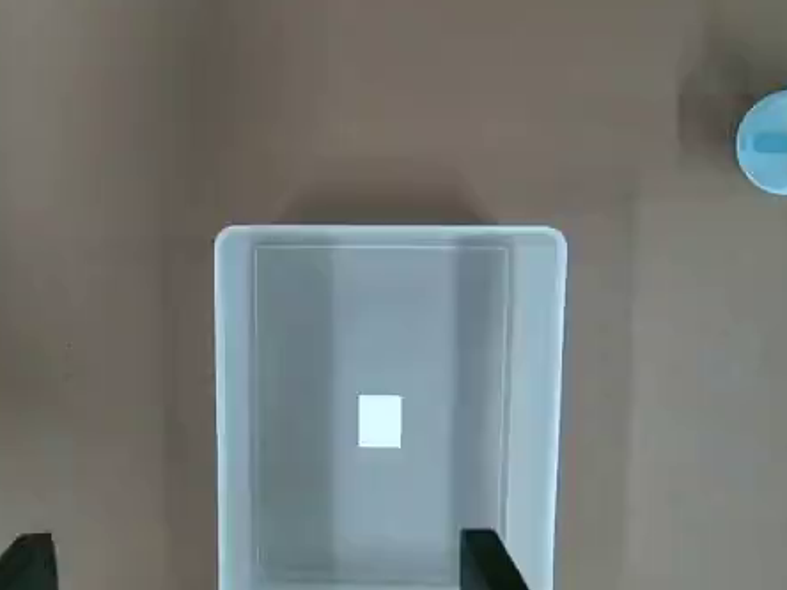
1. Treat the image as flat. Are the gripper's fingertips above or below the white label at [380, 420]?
Below.
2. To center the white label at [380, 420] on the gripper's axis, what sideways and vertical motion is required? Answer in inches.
Right by 2.9in, down by 4.0in.
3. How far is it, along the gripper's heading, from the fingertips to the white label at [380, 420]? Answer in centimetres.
Roughly 41.8cm.
